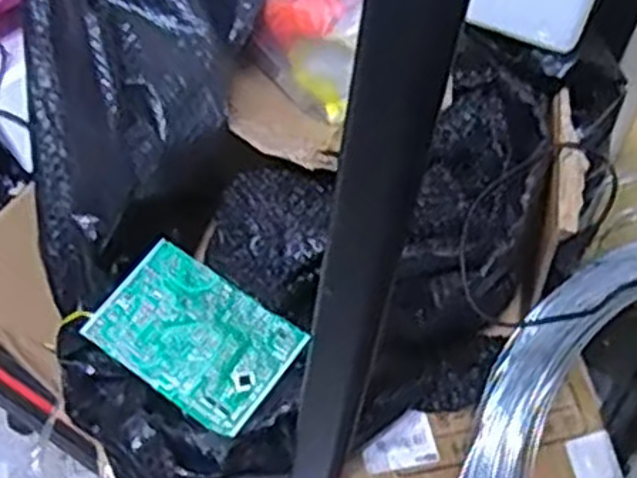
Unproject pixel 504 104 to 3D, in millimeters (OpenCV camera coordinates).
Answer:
(163, -118, 812)

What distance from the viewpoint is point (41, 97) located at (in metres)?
0.844

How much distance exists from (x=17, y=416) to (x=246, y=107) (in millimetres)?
524

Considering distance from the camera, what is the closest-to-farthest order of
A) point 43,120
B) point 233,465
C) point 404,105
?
point 404,105
point 233,465
point 43,120

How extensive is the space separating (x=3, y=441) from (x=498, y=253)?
676 millimetres

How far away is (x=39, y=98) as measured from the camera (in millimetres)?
842

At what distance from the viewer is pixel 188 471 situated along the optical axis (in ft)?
2.460

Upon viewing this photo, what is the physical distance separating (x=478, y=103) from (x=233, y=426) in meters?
0.349

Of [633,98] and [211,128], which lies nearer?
[211,128]

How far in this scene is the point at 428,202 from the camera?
78.0 centimetres

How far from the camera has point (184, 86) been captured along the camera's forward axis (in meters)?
0.784

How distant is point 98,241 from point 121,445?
0.580 ft

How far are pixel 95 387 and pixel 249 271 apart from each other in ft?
0.579

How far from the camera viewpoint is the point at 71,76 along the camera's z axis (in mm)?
823

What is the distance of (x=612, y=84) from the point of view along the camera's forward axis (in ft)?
2.647

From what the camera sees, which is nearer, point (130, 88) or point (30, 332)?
point (130, 88)

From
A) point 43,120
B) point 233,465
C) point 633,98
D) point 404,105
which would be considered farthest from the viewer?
point 633,98

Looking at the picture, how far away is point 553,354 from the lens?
0.803 metres

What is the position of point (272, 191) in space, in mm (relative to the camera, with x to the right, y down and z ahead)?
(-40, -41, 796)

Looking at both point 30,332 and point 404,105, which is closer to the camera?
point 404,105

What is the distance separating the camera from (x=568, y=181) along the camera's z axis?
755 millimetres

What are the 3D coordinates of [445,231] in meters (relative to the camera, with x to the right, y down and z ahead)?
(0.106, -0.006, 0.770)

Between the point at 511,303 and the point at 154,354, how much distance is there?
0.330 meters
